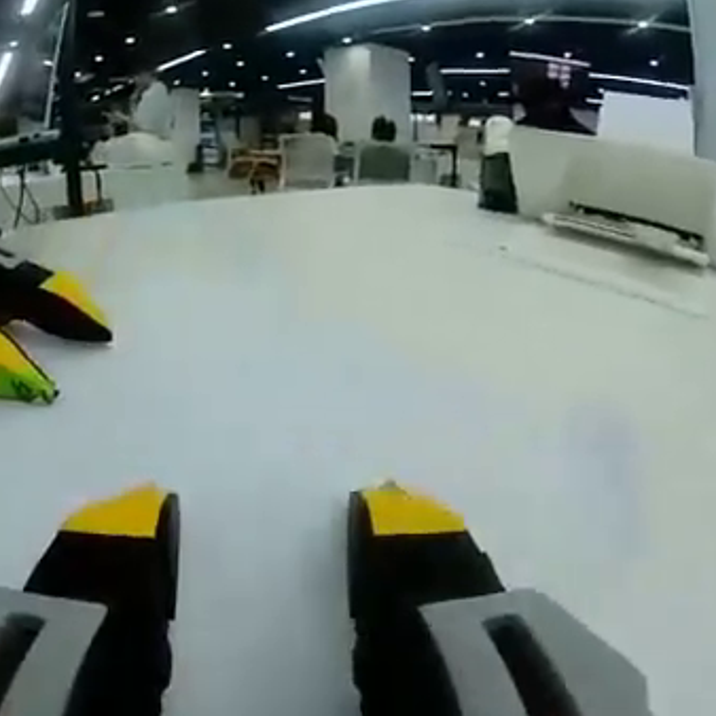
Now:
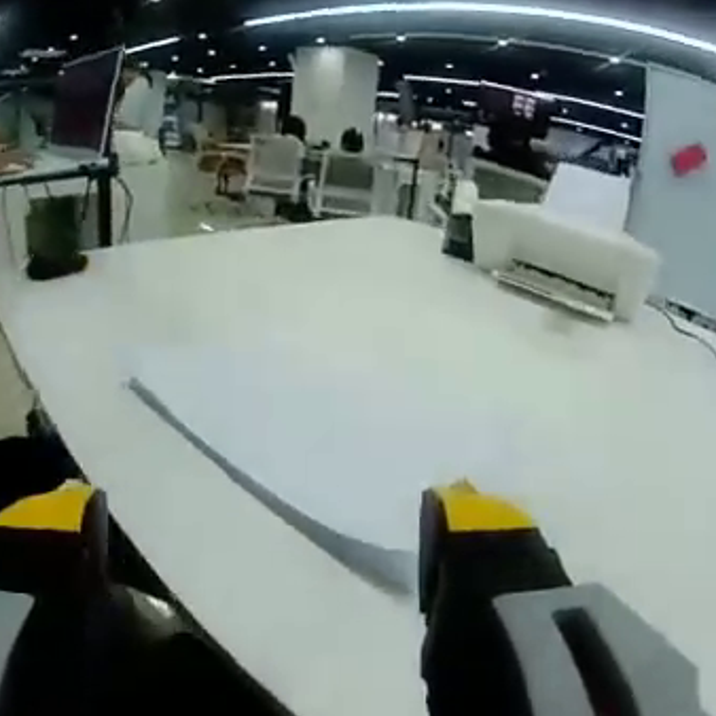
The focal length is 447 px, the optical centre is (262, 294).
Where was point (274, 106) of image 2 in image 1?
[309, 116]
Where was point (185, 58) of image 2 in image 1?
[214, 72]
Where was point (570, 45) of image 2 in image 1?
[598, 15]
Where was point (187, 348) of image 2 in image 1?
hidden
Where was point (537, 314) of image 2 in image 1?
[607, 262]
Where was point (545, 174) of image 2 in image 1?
[589, 131]
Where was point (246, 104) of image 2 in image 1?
[280, 113]
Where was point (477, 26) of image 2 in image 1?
[500, 4]
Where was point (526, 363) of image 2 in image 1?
[616, 316]
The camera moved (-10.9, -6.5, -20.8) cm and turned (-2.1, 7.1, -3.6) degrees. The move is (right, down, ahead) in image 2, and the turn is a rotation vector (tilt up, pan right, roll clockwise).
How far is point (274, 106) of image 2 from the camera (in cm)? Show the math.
Same point in image 1: (309, 116)
Lens distortion: too large to triangulate
Estimated depth ≈ 515.8 cm
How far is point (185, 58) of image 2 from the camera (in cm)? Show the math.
Same point in image 1: (214, 72)
Lens distortion: too large to triangulate
Estimated depth ≈ 488.9 cm
